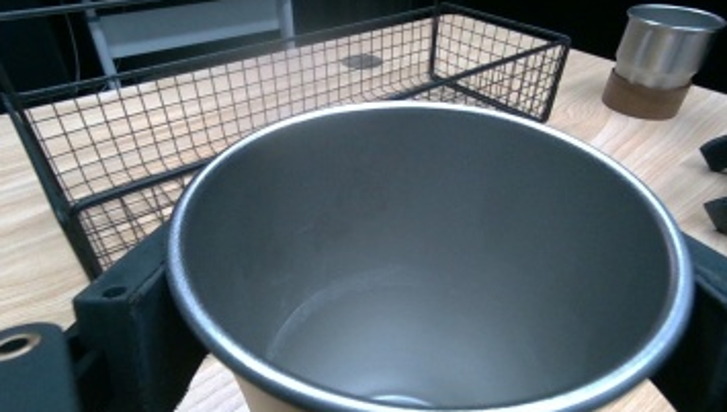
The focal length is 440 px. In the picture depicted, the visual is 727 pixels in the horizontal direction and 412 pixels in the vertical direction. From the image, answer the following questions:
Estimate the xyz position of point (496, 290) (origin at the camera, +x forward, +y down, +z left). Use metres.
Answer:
(0.113, 0.021, -0.034)

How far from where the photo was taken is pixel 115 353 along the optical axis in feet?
0.21

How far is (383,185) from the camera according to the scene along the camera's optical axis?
11.3 cm

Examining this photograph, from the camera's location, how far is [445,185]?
0.11 meters

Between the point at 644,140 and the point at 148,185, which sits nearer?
the point at 148,185

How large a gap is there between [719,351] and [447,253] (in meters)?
0.06

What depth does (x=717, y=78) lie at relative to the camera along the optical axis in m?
0.97

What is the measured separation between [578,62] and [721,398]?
0.55 meters

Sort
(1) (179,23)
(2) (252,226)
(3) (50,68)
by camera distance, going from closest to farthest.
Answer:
1. (2) (252,226)
2. (3) (50,68)
3. (1) (179,23)

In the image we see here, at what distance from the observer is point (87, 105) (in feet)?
1.37

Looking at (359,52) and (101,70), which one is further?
(101,70)

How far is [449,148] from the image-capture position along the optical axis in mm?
106

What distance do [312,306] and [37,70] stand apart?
1661mm

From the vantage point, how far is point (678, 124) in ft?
1.34

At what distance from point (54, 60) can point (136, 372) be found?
1.65 m

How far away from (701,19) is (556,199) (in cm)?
43.9

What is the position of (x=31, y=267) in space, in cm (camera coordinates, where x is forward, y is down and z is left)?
(25.4, 3.5, 19.1)

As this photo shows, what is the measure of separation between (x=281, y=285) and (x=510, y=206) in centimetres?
5.7

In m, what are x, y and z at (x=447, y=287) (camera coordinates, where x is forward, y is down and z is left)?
(0.124, 0.023, -0.023)

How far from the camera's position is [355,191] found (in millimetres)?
111

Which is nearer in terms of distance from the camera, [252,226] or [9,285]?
[252,226]

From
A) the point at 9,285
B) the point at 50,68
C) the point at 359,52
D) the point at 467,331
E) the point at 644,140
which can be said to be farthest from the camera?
the point at 50,68

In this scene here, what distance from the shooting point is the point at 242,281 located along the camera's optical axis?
9.2 cm
